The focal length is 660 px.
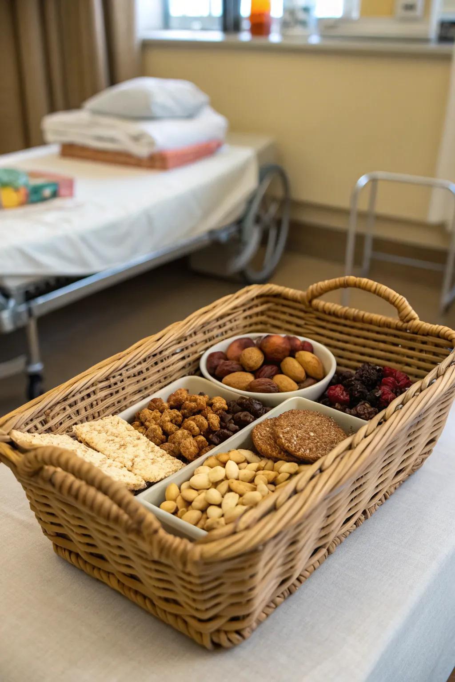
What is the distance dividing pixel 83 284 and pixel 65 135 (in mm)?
904

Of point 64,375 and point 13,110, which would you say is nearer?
point 64,375

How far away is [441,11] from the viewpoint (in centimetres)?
258

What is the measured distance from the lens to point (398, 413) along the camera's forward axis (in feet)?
2.34

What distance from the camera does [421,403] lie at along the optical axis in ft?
2.41

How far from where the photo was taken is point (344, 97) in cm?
271

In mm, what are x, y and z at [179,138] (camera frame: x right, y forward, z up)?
(-171, 2354, 723)

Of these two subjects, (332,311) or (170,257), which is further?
(170,257)

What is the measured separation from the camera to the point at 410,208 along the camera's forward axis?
8.93 feet

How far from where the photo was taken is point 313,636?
636 millimetres

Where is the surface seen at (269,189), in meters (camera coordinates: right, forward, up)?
(0.20, 3.09, 0.71)

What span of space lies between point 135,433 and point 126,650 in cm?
27

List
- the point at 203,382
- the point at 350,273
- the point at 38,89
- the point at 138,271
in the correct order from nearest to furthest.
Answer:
the point at 203,382
the point at 138,271
the point at 350,273
the point at 38,89

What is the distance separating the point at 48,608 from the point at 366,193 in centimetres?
245

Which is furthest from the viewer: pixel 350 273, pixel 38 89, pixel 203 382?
pixel 38 89

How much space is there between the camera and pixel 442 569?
73 cm

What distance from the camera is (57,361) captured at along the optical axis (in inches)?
86.7

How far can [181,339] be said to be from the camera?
1001mm

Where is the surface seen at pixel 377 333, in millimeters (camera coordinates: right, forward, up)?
(234, 1027, 11)

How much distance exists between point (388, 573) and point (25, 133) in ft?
9.98

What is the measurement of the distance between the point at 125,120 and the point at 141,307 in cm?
71

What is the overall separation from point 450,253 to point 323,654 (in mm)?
1907

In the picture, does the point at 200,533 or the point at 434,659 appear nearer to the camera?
the point at 200,533
